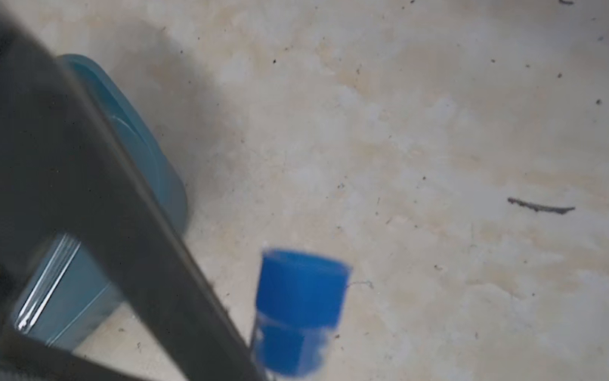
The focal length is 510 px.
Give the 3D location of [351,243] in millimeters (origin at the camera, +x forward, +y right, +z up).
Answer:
(342, 26, -33)

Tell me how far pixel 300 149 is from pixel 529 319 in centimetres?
15.9

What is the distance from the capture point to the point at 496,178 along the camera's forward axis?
0.335m

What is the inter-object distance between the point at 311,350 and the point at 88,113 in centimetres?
5.6

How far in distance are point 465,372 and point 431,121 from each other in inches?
5.43

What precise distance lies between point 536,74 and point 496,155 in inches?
1.76

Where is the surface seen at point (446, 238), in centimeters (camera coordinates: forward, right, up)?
(33.2, 7.6, -2.9)

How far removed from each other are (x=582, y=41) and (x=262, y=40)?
179mm

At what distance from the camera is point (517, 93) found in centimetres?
34.4

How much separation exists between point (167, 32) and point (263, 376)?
36.9cm

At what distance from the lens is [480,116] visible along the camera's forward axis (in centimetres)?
34.5

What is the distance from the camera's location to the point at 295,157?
36.2cm

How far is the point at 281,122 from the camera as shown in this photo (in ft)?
1.215

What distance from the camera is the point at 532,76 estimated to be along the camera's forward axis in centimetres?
34.5

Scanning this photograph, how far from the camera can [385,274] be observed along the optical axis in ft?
1.094

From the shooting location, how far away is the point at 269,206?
1.173 ft

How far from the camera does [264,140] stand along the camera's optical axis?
36.9 cm

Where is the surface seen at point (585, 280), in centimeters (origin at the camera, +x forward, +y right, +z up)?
(31.5, 13.8, -4.8)
